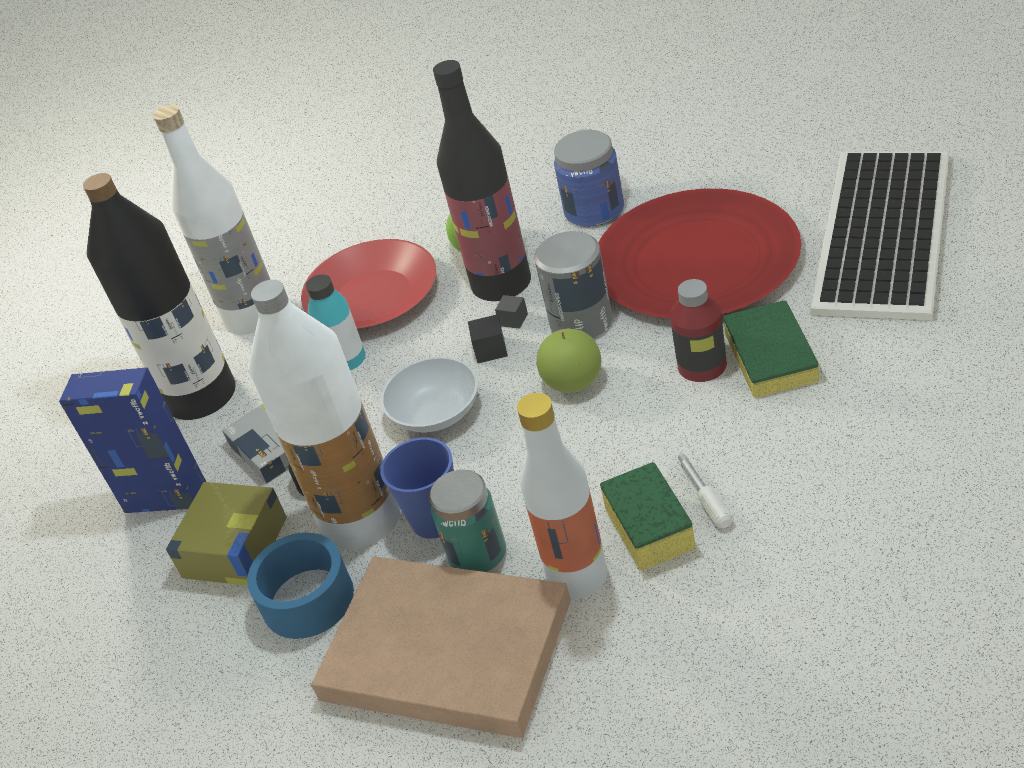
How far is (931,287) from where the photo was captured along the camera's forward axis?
1.470 m

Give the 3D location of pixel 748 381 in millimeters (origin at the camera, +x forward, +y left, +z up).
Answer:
(1422, -252, 3)

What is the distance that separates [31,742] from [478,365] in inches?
24.25

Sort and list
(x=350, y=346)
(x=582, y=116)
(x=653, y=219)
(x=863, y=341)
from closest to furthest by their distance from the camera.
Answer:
(x=863, y=341), (x=350, y=346), (x=653, y=219), (x=582, y=116)

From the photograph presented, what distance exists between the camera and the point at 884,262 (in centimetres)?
151.0

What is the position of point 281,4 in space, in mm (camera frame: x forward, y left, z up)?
(2331, 402, 662)

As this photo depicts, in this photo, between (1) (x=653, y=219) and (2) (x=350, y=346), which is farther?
(1) (x=653, y=219)

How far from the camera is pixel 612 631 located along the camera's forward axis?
4.058 feet

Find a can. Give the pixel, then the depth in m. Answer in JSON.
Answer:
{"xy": [574, 283], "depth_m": 1.473}

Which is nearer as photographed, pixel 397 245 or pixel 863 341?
pixel 863 341

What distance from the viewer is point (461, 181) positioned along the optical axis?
4.931ft

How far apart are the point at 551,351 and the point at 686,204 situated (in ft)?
1.123

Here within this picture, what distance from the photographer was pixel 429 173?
72.95 inches

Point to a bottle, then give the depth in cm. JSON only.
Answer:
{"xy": [320, 421], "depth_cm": 125.1}

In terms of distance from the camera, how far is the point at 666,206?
5.481 ft

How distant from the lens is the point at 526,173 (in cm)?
180.7

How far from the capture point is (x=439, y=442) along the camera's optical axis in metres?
1.340

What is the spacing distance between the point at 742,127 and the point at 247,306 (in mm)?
695

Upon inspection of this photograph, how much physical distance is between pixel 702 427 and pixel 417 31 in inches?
40.91
